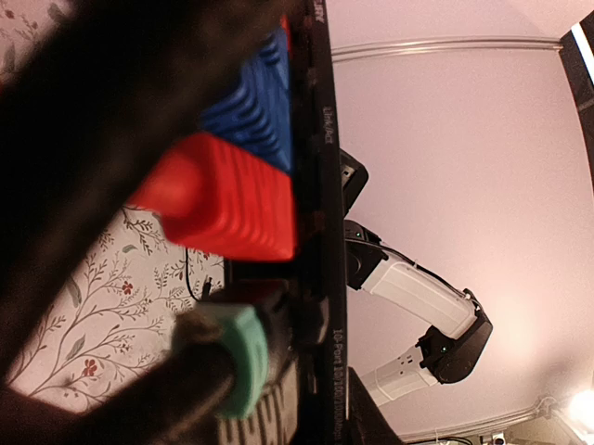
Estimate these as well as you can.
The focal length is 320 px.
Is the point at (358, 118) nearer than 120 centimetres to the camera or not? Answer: yes
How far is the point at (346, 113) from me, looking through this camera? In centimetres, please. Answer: approx. 73.6 centimetres
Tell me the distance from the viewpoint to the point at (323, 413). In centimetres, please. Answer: approx. 6.5 centimetres
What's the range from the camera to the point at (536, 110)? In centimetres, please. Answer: approx. 64.2 centimetres
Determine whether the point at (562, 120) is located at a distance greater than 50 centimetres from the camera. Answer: yes
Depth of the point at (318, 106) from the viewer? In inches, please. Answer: approx. 3.0 inches
